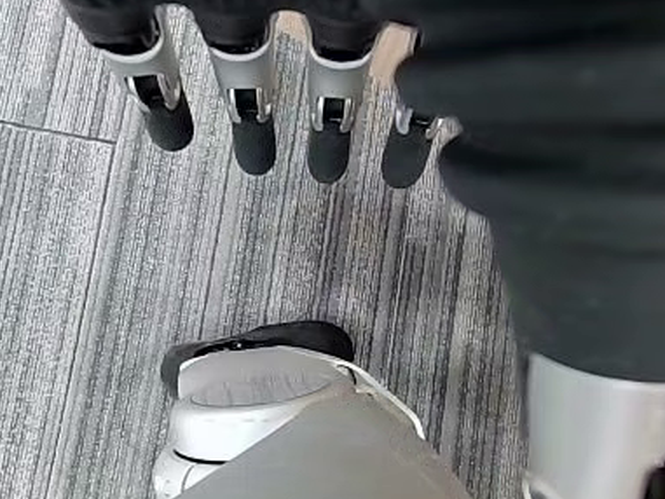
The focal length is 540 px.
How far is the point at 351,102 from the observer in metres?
0.173

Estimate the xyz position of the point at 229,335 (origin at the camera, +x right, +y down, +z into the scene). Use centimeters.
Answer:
(-10.4, 8.6, 53.1)

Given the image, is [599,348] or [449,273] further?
[449,273]

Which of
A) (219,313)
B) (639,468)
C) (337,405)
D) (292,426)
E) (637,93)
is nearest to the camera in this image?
(637,93)

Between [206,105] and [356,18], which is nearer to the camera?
[356,18]

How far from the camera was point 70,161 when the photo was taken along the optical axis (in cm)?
54.2

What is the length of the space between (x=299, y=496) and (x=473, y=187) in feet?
0.255

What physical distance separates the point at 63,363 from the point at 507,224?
53.4 centimetres

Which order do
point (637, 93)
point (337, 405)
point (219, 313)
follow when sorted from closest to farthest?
1. point (637, 93)
2. point (337, 405)
3. point (219, 313)

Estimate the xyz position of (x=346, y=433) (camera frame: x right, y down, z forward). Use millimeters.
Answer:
(4, 52, 149)

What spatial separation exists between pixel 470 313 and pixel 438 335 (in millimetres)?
41

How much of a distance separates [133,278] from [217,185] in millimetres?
127

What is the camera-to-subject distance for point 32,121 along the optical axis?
0.544 m

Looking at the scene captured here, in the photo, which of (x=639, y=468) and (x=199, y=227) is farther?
(x=199, y=227)

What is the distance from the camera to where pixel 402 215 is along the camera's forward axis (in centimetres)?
57.9

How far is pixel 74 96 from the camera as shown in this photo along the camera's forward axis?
0.555 meters

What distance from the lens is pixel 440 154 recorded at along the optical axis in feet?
0.231

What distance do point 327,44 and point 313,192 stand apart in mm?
431

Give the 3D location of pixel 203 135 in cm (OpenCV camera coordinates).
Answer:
(-13.4, -11.7, 56.6)

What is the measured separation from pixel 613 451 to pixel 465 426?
0.507 m

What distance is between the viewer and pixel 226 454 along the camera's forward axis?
0.186 metres

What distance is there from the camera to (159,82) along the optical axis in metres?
0.152

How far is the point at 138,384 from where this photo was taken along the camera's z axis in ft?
1.673
